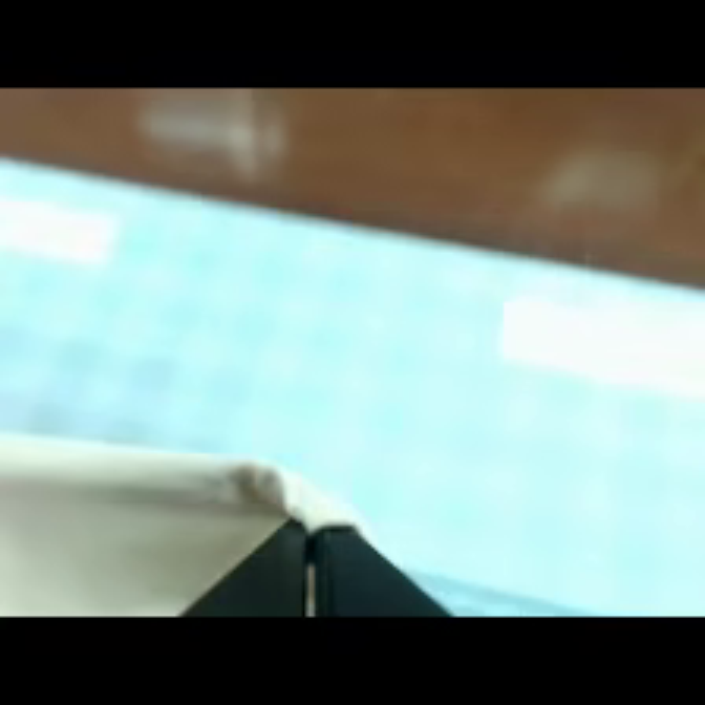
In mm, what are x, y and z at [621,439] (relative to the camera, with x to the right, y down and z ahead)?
(301, 45, 689)

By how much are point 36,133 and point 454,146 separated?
49.7cm

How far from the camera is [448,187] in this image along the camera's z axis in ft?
2.727

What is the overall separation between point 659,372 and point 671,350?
0.031m

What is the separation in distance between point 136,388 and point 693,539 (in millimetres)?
533

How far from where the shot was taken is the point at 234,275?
0.773 m

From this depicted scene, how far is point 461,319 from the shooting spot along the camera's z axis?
29.48 inches

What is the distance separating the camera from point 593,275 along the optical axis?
778 millimetres

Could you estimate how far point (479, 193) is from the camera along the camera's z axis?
82.7 cm

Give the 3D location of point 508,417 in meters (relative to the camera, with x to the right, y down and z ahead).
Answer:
(0.195, 0.024, 0.697)

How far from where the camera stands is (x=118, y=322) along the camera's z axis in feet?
2.440

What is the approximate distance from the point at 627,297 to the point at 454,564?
35.5 centimetres

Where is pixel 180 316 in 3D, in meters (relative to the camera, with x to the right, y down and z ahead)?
(-0.130, -0.078, 0.748)

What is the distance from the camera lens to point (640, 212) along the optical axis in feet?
2.674

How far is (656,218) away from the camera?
0.812 meters

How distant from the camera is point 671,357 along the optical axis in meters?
0.733

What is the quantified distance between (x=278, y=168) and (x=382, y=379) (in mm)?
300

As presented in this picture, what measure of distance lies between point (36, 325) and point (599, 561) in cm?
58.7
